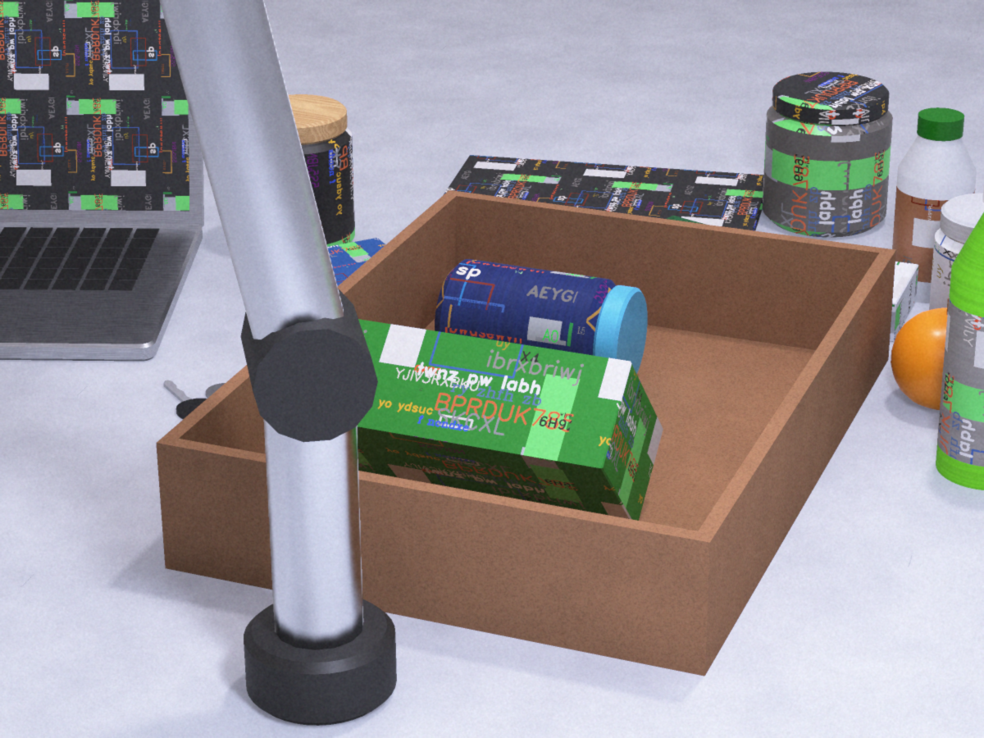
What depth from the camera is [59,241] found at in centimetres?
166.2

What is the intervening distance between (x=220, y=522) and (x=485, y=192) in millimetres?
570

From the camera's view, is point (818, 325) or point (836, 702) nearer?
point (836, 702)

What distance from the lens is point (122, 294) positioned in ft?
5.174

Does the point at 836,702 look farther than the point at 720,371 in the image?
No

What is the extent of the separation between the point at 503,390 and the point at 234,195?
0.876ft

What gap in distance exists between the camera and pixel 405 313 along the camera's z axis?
4.956ft

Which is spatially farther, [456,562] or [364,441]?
[364,441]

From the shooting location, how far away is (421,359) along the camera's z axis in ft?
4.171

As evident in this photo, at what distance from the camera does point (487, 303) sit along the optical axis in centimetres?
144.0

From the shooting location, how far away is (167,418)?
1433 millimetres

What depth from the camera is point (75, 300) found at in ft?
5.146

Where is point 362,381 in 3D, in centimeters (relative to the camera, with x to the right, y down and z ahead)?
(-5.8, 0.6, 106.1)

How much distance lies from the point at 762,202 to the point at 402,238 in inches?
14.46

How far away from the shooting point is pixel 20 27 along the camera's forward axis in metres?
1.678

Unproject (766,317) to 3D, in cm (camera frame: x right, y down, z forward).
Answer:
(17.5, -3.3, 151.5)

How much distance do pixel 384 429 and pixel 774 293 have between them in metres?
0.351

